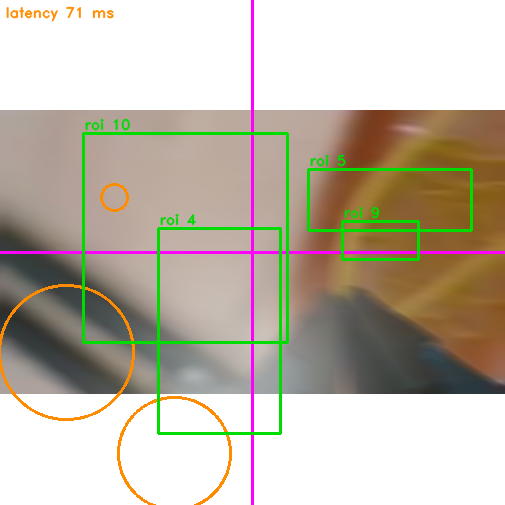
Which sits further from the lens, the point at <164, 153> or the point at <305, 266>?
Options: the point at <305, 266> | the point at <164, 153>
the point at <164, 153>
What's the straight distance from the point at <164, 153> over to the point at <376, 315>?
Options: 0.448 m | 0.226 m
0.226 m
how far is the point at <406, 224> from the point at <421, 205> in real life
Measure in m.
0.012 m.
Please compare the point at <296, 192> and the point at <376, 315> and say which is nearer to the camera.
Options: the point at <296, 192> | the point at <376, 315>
the point at <376, 315>
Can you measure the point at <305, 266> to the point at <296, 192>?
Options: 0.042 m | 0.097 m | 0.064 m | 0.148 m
0.064 m
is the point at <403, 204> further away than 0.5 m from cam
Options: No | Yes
No
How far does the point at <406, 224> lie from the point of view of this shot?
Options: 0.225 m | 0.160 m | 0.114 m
0.225 m
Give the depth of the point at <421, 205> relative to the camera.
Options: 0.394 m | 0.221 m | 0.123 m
0.221 m
